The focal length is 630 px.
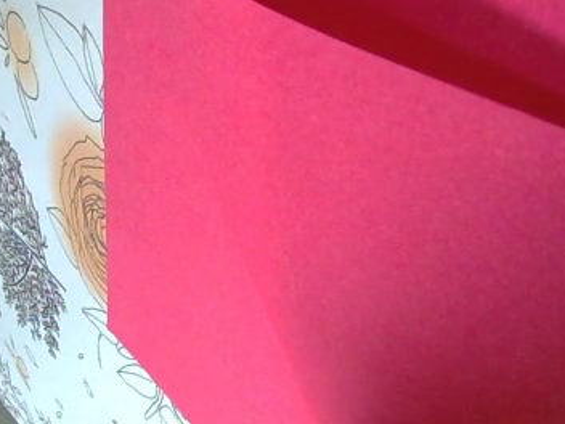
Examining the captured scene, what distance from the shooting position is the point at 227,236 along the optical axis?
0.308 ft

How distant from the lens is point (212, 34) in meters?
0.08

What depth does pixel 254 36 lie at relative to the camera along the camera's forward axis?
78mm

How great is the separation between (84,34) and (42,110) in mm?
29

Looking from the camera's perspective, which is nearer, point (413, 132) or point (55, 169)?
point (413, 132)

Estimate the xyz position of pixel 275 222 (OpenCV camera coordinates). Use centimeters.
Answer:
(-0.1, 0.1, 8.4)

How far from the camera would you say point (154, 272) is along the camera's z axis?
0.380ft

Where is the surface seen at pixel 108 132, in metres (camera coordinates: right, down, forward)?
(-0.030, -0.013, 0.114)

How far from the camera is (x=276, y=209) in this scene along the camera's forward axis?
83mm

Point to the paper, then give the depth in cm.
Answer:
[442,254], 6.4 cm

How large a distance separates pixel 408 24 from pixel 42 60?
92mm

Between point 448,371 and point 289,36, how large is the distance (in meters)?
0.04

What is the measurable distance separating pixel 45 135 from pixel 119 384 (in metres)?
0.06

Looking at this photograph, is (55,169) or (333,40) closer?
(333,40)

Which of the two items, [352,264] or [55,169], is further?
[55,169]

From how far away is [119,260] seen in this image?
0.13 meters

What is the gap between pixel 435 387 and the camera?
0.228 feet

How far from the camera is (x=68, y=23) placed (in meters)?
0.12
